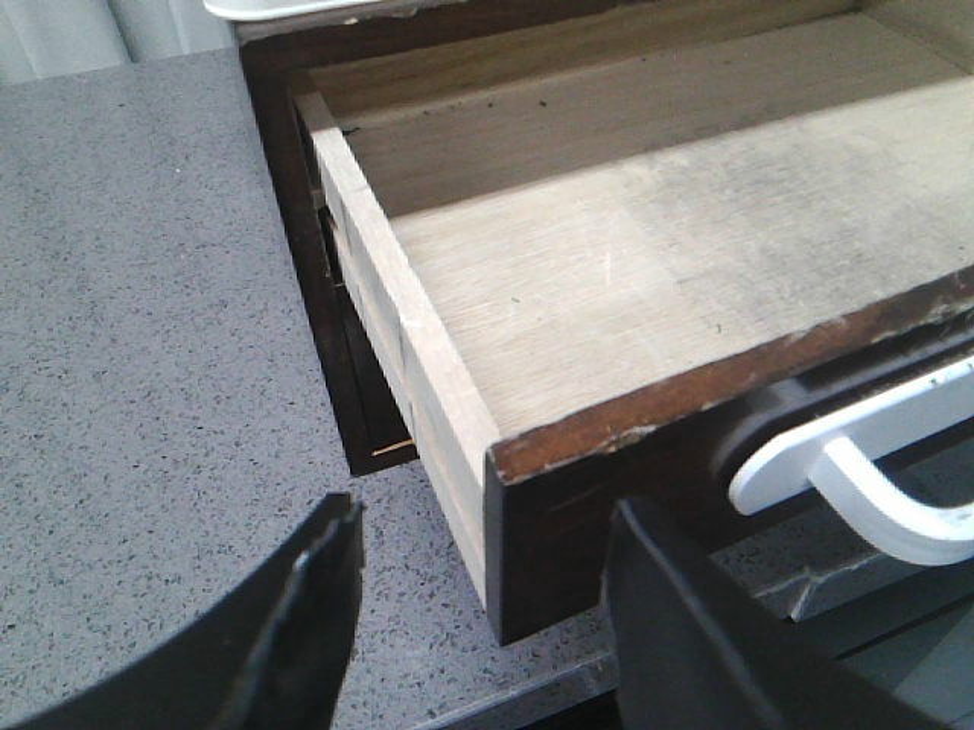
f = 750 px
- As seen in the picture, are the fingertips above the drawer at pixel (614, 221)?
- Nope.
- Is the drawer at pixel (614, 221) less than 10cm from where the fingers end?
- nope
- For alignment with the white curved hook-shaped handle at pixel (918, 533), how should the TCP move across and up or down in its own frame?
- The gripper should go 8.9cm to the right and 2.0cm down.
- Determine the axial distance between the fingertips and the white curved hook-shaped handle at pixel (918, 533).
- Around 3.2cm forward.
